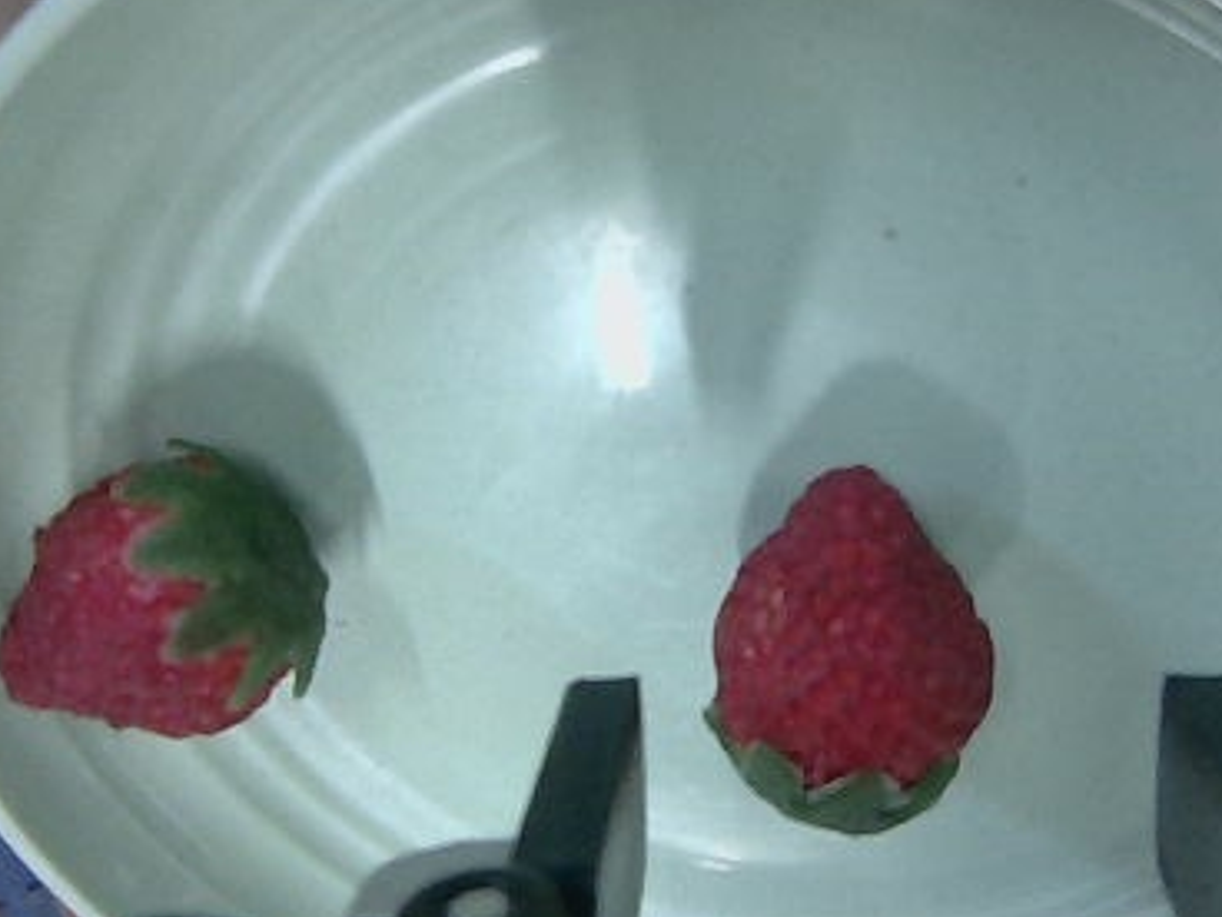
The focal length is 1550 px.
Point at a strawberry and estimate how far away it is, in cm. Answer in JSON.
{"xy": [164, 609], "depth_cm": 16.1}
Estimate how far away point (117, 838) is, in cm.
19.4
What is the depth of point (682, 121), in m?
0.152
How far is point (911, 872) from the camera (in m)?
0.212
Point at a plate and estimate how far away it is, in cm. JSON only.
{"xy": [615, 131], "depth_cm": 15.3}
